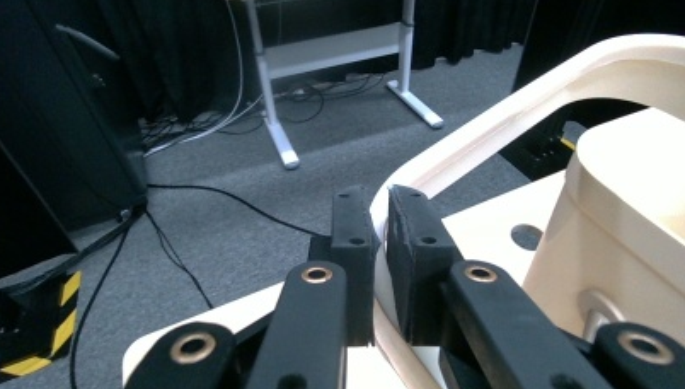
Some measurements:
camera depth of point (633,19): 1190 mm.
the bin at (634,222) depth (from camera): 171 mm.
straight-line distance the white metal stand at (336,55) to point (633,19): 1158 mm.
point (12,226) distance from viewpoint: 1037 mm.
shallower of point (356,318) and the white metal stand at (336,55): Point (356,318).
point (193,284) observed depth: 1223 mm.
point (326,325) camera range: 58 mm.
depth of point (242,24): 1708 mm.
